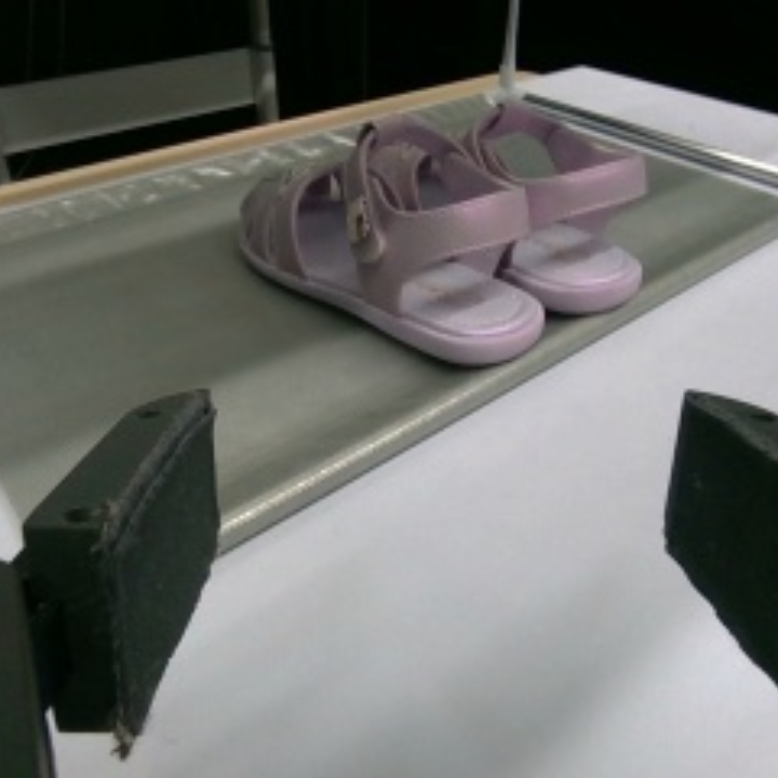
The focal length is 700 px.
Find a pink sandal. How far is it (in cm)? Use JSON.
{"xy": [390, 257], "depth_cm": 25.8}
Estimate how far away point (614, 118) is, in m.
0.52
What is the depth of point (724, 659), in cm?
17.8
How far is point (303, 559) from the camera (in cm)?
20.2
